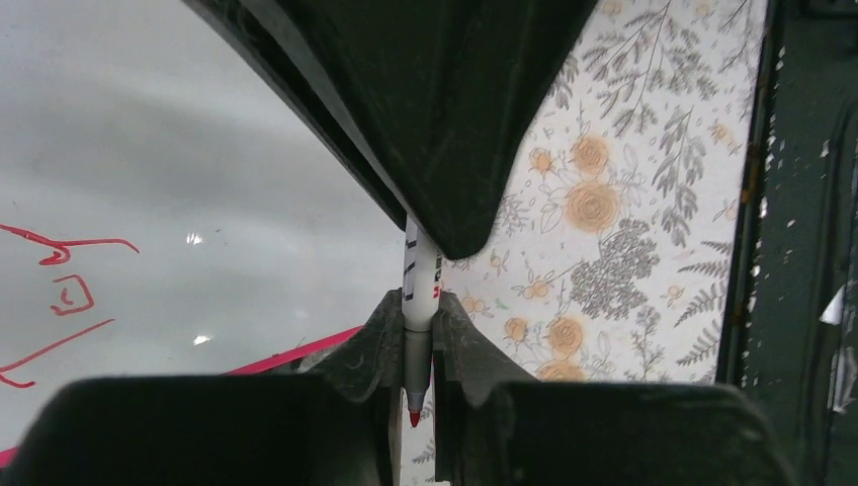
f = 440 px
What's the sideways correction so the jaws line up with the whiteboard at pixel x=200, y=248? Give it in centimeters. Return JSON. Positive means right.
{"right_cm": -12.8}
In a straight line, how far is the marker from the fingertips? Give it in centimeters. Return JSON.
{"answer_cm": 4.1}
